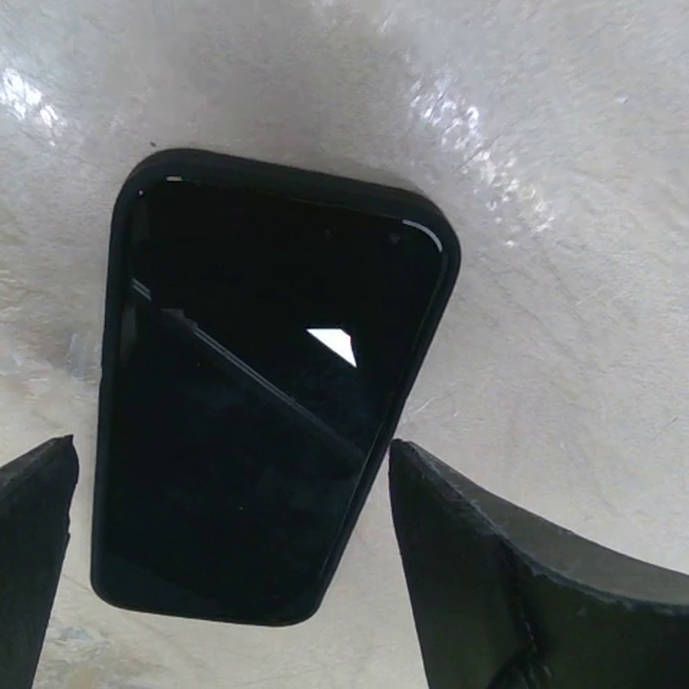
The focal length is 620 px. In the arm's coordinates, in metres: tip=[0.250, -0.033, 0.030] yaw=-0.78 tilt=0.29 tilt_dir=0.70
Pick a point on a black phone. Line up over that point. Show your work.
Black phone: at (283, 266)
Where the gripper would land: (232, 418)
Error right in the picture ≈ 0.012 m
Error up in the picture ≈ 0.043 m
Picture right, in the arm's axes = (cos(yaw), sin(yaw)) = (cos(-0.78), sin(-0.78)) = (0.711, -0.703)
Picture up, in the arm's axes = (-sin(yaw), cos(yaw)) = (0.703, 0.711)
Move = error right × picture right + error up × picture up = 0.012 × (0.711, -0.703) + 0.043 × (0.703, 0.711) = (0.039, 0.022) m
New position = tip + move = (0.250, -0.033) + (0.039, 0.022) = (0.289, -0.011) m
Length of the move = √(0.039² + 0.022²) = 0.045 m
Already lined up (within 0.02 m)? 0.045 ≥ 0.02, so no
